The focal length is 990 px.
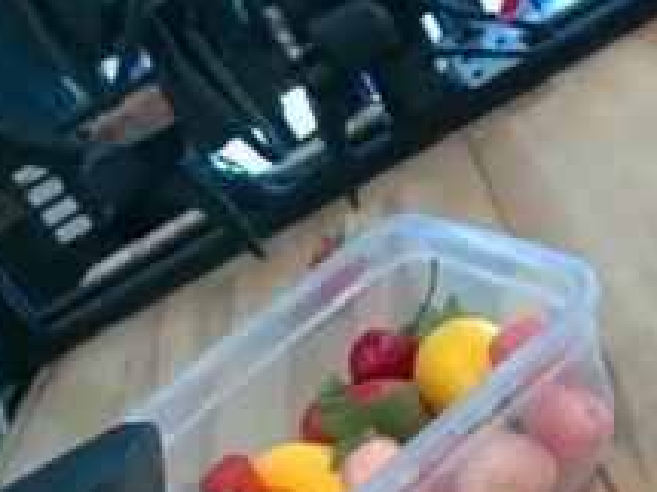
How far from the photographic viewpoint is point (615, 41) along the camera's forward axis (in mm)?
701

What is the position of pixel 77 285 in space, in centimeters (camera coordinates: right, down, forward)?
(-20.2, 3.3, 82.6)

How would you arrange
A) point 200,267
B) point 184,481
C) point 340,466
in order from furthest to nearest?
1. point 200,267
2. point 184,481
3. point 340,466

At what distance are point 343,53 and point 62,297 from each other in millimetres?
312

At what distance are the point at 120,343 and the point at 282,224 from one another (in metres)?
0.15

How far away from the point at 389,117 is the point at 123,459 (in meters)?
0.65

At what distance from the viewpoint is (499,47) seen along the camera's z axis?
2.392 feet

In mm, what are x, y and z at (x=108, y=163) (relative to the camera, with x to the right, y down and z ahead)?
(-165, -62, 775)

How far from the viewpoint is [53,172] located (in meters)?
0.80

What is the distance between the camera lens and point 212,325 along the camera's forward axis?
0.67 metres

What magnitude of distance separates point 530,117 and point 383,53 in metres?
0.12

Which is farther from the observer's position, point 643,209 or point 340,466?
point 643,209

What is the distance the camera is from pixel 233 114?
49.4cm

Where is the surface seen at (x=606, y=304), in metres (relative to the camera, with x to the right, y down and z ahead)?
(0.122, 0.025, 0.423)

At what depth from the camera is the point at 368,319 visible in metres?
0.45

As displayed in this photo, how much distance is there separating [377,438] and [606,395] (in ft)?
0.27

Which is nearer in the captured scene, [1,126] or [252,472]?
[252,472]

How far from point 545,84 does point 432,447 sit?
0.47 meters

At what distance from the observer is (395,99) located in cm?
72.3

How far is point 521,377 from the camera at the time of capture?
0.989 ft

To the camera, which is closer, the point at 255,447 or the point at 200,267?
the point at 255,447

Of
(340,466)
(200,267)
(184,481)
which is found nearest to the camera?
(340,466)

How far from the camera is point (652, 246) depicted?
0.44 metres
